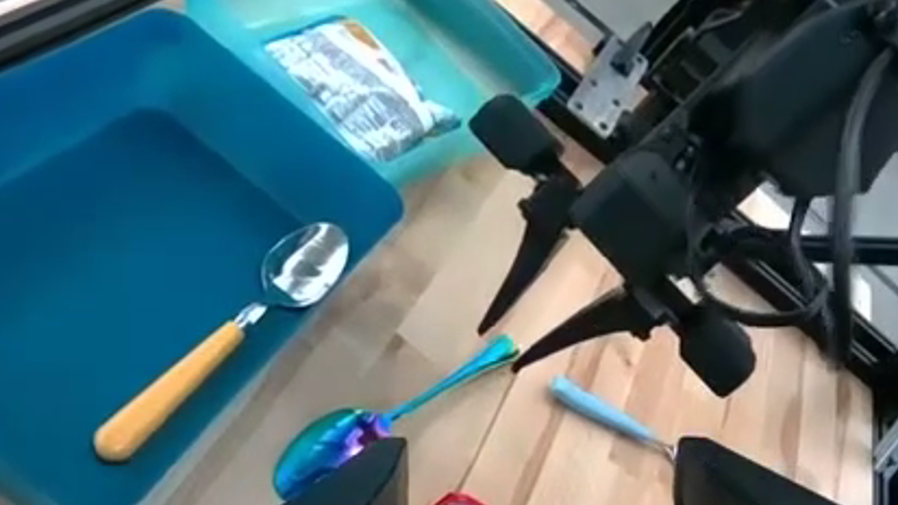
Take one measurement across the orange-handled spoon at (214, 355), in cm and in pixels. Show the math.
Physical size: about 18.6 cm
Opposite edges: (110, 461), (340, 230)
Size in the image = sqrt((340 - 110)^2 + (461 - 230)^2) = 326 px
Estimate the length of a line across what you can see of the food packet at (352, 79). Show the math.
Physical size: about 11.4 cm
Opposite edges: (306, 31), (413, 142)
Size in the image = sqrt((413 - 306)^2 + (142 - 31)^2) = 154 px
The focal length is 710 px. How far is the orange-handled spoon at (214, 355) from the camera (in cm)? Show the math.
Depth = focal length * physical size / size in the image = 710 * 18.6 / 326 = 40.5 cm
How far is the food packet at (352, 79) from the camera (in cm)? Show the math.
Depth = focal length * physical size / size in the image = 710 * 11.4 / 154 = 52.6 cm
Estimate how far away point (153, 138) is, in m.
0.437
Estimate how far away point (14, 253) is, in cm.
36.0
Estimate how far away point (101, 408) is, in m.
0.345
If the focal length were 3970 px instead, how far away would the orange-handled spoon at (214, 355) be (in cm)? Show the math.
Depth = focal length * physical size / size in the image = 3970 * 18.6 / 326 = 226.5 cm
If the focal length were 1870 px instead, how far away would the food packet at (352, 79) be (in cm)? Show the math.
Depth = focal length * physical size / size in the image = 1870 * 11.4 / 154 = 138.4 cm
